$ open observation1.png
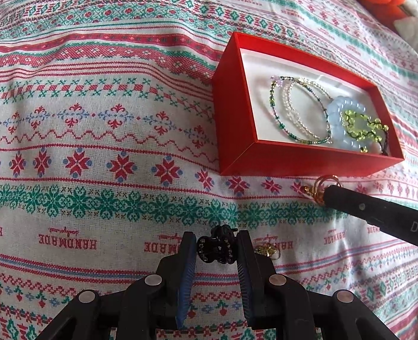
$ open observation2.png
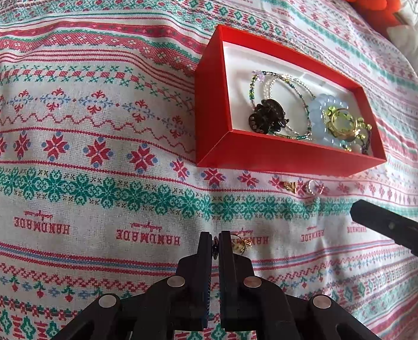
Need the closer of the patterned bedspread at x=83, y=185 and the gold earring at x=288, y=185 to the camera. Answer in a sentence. Out of the patterned bedspread at x=83, y=185 and the gold earring at x=288, y=185, closest to the camera is the patterned bedspread.
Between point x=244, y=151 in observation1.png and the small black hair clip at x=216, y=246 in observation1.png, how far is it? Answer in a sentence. In the real scene, the small black hair clip at x=216, y=246 in observation1.png and point x=244, y=151 in observation1.png are separated by 5.6 cm, point to point.
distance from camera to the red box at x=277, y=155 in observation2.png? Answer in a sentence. The red box at x=277, y=155 in observation2.png has a depth from the camera of 14.8 cm.
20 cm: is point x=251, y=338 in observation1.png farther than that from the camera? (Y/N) N.
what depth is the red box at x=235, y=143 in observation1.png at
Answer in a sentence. The photo places the red box at x=235, y=143 in observation1.png at a depth of 13.4 cm.
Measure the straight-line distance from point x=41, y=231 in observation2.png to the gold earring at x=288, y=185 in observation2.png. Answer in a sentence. From point x=41, y=231 in observation2.png to the gold earring at x=288, y=185 in observation2.png it is 19.2 cm.
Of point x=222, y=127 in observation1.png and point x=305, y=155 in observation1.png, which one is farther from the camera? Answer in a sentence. Of point x=305, y=155 in observation1.png and point x=222, y=127 in observation1.png, the more distant from the viewpoint is point x=222, y=127 in observation1.png.
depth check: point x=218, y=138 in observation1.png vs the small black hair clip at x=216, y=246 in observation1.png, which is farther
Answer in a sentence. When point x=218, y=138 in observation1.png and the small black hair clip at x=216, y=246 in observation1.png are compared by camera distance, the farther is point x=218, y=138 in observation1.png.
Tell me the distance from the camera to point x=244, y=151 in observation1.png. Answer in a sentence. As far as I can tell, point x=244, y=151 in observation1.png is 12.4 cm from the camera.
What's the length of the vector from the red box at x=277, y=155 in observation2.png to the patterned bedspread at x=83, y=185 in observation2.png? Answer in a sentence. Between the red box at x=277, y=155 in observation2.png and the patterned bedspread at x=83, y=185 in observation2.png, the distance is 13.0 cm.
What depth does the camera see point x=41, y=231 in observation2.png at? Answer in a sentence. Along the camera's viewing axis, point x=41, y=231 in observation2.png is 9.9 cm out.
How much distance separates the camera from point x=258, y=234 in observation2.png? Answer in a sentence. The estimated depth of point x=258, y=234 in observation2.png from the camera is 15.9 cm.
